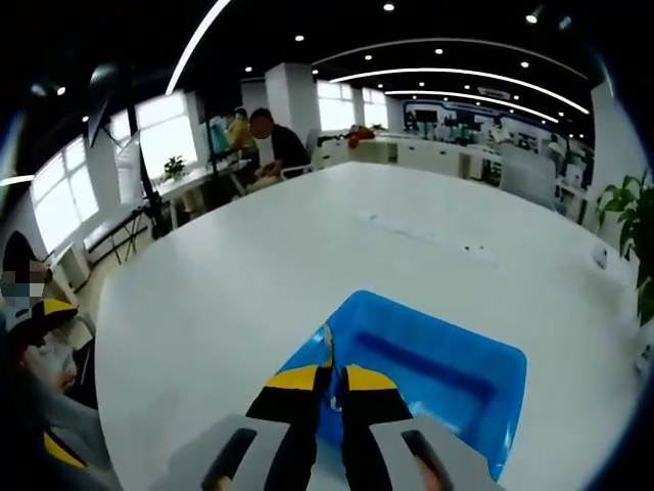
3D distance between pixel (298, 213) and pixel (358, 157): 2.7 m
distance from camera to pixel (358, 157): 2.8 m
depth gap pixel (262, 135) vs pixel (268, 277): 1.3 m
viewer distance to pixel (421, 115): 4.0 m
